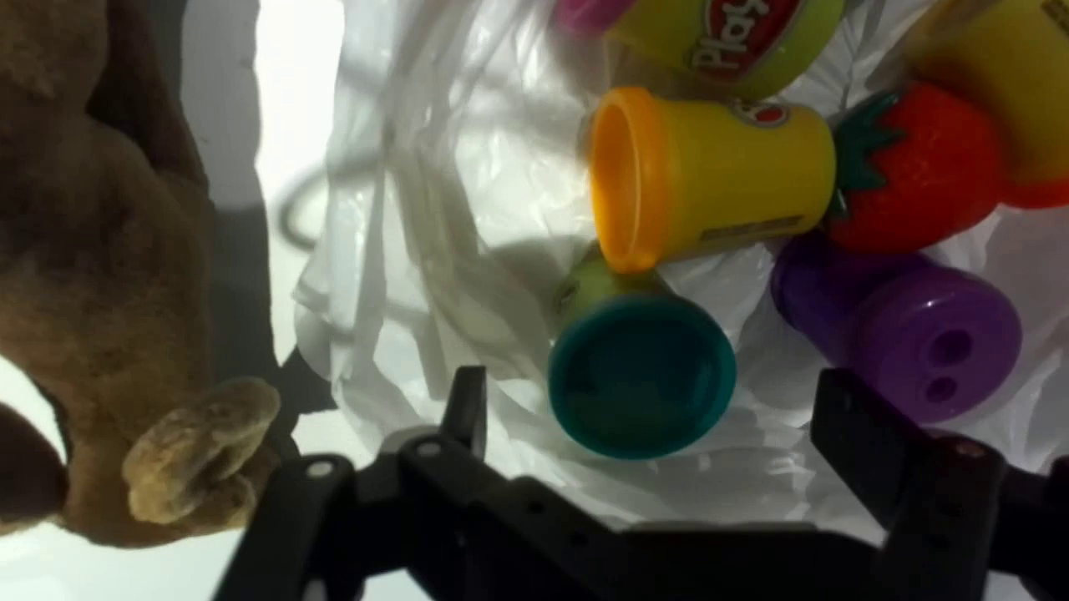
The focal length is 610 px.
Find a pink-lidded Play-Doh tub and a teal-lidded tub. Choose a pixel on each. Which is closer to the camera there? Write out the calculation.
Pink-lidded Play-Doh tub: pixel (743, 38), depth ≈ 14.3 cm
Teal-lidded tub: pixel (641, 380), depth ≈ 16.7 cm
Compare the depths: 14.3 < 16.7
Closer: pink-lidded Play-Doh tub
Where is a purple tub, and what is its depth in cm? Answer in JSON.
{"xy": [935, 334], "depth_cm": 15.8}
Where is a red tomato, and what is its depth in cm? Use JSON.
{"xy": [927, 172], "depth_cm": 15.2}
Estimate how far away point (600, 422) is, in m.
0.169
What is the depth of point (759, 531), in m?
0.096
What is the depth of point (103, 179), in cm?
13.9
